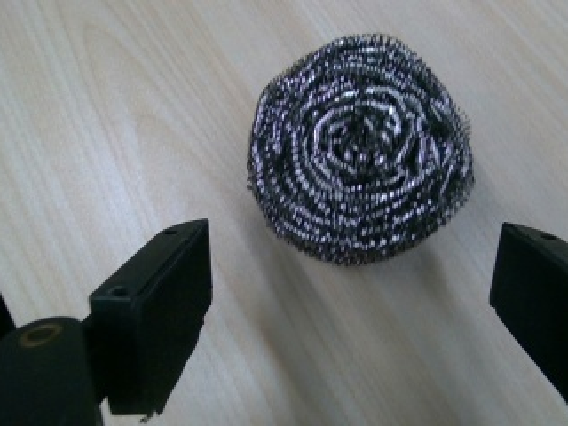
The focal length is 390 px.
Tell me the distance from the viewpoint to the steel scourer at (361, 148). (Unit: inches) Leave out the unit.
3.6
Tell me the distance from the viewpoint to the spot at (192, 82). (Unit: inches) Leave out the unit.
5.6
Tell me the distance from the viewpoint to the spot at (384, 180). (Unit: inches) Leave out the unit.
3.5
